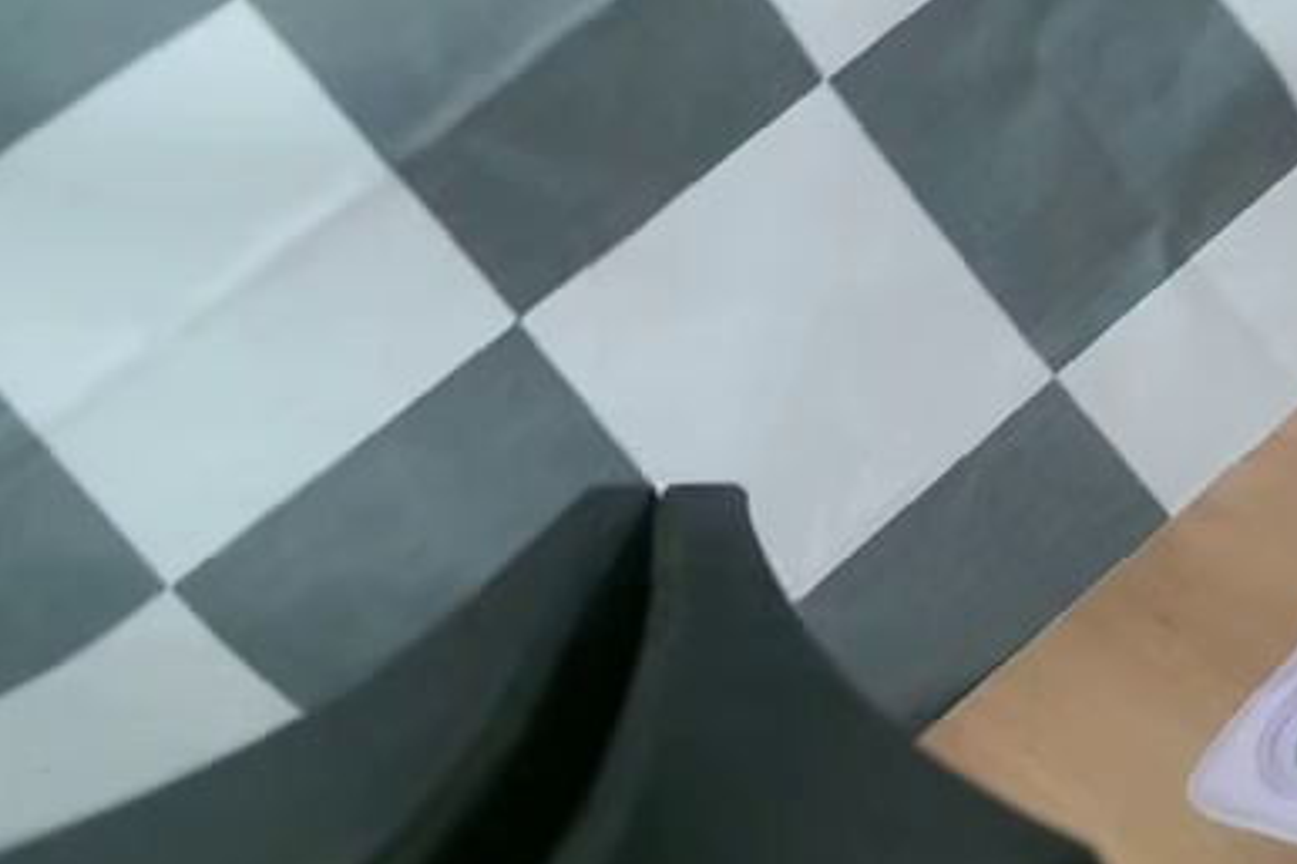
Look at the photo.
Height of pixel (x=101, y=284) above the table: 0.334 m
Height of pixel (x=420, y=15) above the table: 0.343 m
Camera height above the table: 0.324 m
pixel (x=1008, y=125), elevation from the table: 0.169 m
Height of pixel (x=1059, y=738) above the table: 0.000 m
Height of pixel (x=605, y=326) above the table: 0.208 m
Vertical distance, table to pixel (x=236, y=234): 0.320 m
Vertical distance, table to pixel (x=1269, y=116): 0.103 m
